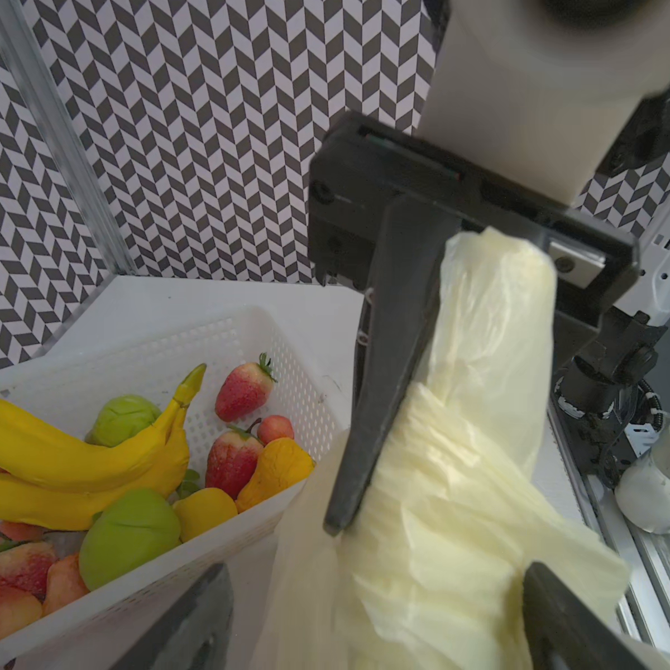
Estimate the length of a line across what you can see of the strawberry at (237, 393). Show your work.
Actual size ≈ 7.4 cm
Edges: (215, 406), (271, 374)
Size in the image = √((271 − 215)² + (406 − 374)²) = 64 px
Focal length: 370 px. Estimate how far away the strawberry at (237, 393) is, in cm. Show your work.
Depth = focal length × actual size ÷ size in the image = 370 × 7.4 ÷ 64 = 42.8 cm
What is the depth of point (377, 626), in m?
0.075
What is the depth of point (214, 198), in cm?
63.4
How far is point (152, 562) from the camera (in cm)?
25.6
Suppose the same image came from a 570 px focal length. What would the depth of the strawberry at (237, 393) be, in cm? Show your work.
Depth = focal length × actual size ÷ size in the image = 570 × 7.4 ÷ 64 = 65.9 cm
